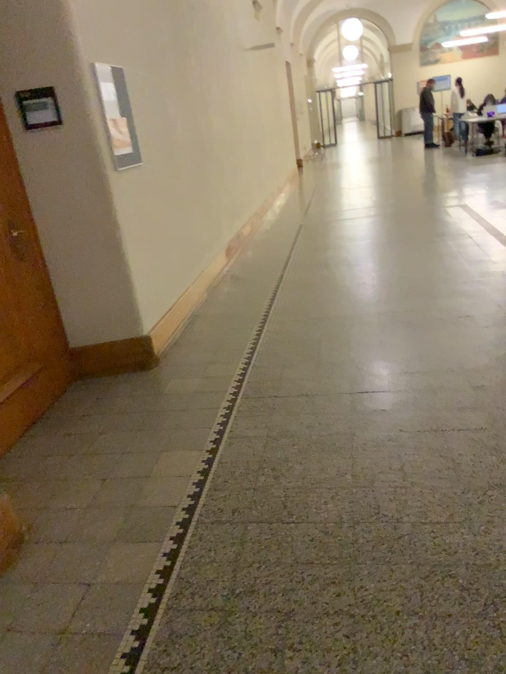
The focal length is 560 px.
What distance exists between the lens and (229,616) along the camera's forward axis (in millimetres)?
1699

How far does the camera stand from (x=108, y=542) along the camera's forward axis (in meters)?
2.09

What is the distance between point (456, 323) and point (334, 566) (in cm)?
221

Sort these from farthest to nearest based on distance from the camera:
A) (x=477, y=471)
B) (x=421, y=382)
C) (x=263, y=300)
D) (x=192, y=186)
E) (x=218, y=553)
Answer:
(x=192, y=186) > (x=263, y=300) > (x=421, y=382) > (x=477, y=471) > (x=218, y=553)

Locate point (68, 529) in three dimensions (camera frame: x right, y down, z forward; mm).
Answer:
(-723, 788, 2201)

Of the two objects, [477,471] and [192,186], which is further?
[192,186]

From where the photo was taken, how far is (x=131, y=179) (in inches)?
145

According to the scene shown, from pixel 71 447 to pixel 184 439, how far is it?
0.59 metres

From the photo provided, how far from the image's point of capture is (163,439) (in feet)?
9.04

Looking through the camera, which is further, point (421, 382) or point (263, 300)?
point (263, 300)

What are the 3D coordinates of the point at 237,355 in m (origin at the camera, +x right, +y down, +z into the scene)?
(-0.09, 0.17, 3.62)

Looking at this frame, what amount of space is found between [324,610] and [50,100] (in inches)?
113

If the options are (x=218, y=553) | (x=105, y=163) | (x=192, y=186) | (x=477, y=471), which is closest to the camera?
(x=218, y=553)

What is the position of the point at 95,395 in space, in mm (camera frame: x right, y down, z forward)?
(-944, 393, 3357)

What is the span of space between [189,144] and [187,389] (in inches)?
104

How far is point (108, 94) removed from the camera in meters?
3.47

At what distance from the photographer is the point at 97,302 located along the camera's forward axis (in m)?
3.51

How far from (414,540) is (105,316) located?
236 cm

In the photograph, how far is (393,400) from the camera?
279cm

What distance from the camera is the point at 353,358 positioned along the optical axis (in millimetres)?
3316

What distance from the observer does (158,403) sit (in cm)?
314

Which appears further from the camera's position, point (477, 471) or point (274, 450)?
point (274, 450)

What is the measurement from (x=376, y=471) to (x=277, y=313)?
2118 millimetres
